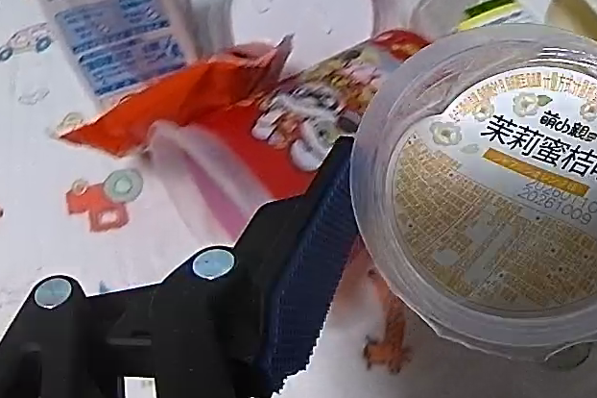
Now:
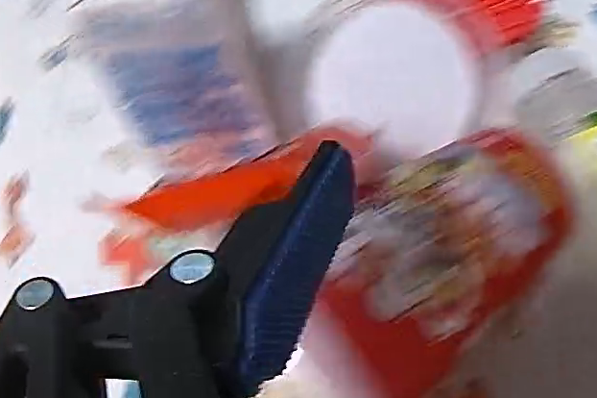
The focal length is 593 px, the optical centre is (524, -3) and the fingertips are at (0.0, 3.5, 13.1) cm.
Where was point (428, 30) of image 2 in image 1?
out of view
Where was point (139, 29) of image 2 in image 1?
out of view
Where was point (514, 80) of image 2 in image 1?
out of view
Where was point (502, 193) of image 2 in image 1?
[394, 70]
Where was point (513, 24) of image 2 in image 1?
out of view
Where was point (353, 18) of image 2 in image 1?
out of view
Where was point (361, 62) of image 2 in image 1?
out of view
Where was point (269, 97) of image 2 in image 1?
[197, 37]
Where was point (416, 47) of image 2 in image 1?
out of view
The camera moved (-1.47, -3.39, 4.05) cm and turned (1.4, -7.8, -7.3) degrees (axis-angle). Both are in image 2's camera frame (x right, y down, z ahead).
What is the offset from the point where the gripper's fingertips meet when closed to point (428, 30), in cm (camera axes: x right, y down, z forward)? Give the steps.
In image 1: out of view, so can't triangulate
Depth by eye: about 25.4 cm
Right of the camera = (x - centre x) * depth / focal length = (428 - 524) * 25.4 / 593 = -4.1 cm
Down from the camera = (y - centre y) * depth / focal length = (30 - (-3)) * 25.4 / 593 = 1.4 cm
From the fingertips = (right, down, depth) - fingertips = (-4.1, 1.4, 25.4) - (0.0, 3.5, 13.1) = (-4.1, -2.1, 12.3) cm
Between the fingers? no
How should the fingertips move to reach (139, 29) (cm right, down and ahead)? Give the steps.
In image 1: out of view, so can't triangulate
Depth by eye: about 17.5 cm
Right of the camera: about -13.4 cm
Down from the camera: about 1.1 cm
From the fingertips = (right, down, depth) - fingertips = (-13.4, 1.1, 17.5) - (0.0, 3.5, 13.1) = (-13.4, -2.4, 4.4) cm
Between the fingers? no
